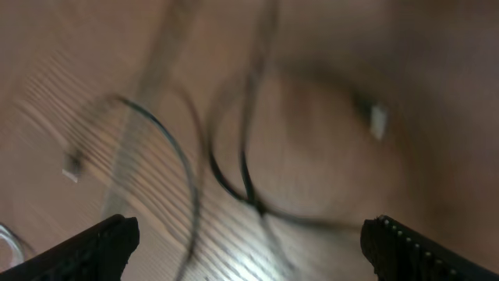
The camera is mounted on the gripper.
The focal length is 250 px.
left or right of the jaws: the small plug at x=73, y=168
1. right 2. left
2. left
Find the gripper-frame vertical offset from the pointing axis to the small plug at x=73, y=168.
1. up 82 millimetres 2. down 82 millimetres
2. down 82 millimetres
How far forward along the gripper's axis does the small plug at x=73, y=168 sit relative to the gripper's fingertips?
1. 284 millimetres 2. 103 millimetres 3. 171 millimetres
3. 171 millimetres
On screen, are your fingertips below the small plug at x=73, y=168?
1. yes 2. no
1. yes
